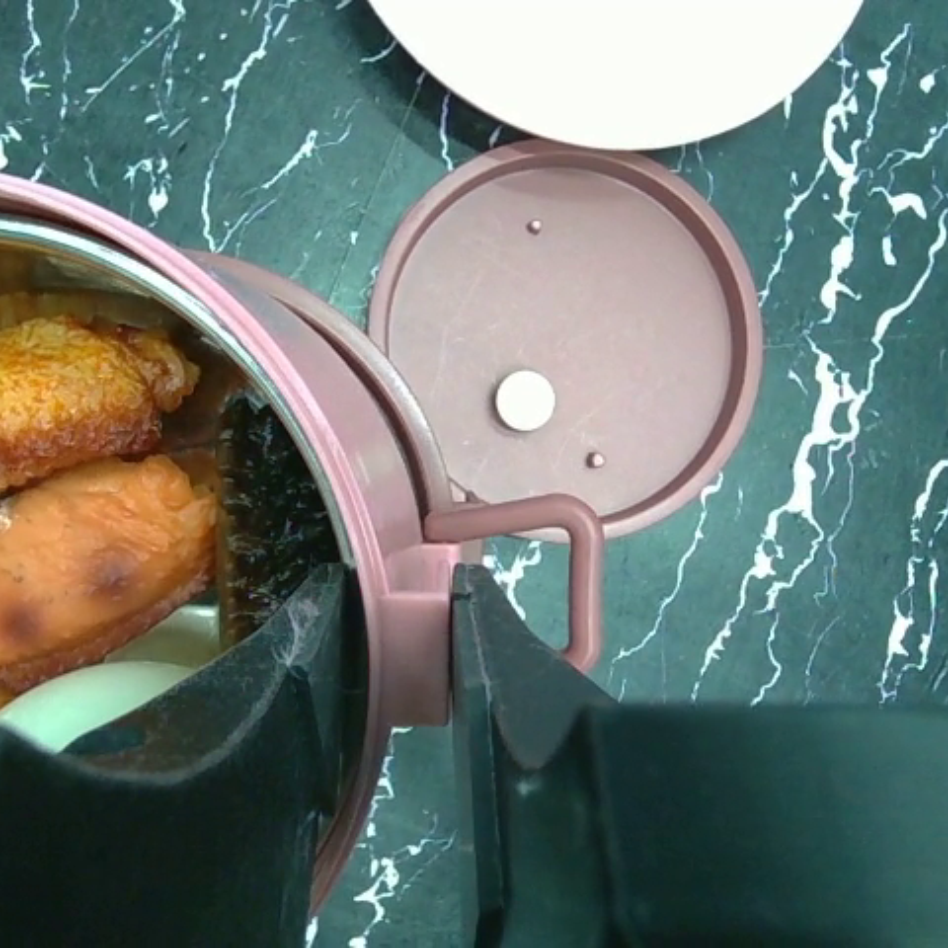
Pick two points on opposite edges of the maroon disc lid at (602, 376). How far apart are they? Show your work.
Physical span ≈ 14.6 cm
Edge pixels: (481, 157), (675, 508)
Span in the image = sqrt((675 - 481)^2 + (508 - 157)^2) = 401 px
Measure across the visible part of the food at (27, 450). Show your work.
Physical span ≈ 6.7 cm
Edge pixels: (18, 325), (45, 676)
Span in the image = sqrt((45 - 18)^2 + (676 - 325)^2) = 352 px
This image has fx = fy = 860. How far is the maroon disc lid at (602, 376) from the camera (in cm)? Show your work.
Depth = focal length * physical span / span in the image = 860 * 14.6 / 401 = 31.3 cm
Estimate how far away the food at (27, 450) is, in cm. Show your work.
Depth = focal length * physical span / span in the image = 860 * 6.7 / 352 = 16.4 cm
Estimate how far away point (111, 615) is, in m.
0.16
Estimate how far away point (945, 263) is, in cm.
33.7
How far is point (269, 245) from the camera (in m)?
0.30
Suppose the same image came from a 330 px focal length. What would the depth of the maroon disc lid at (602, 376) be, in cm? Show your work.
Depth = focal length * physical span / span in the image = 330 * 14.6 / 401 = 12.0 cm
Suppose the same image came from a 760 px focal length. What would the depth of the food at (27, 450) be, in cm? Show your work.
Depth = focal length * physical span / span in the image = 760 * 6.7 / 352 = 14.5 cm
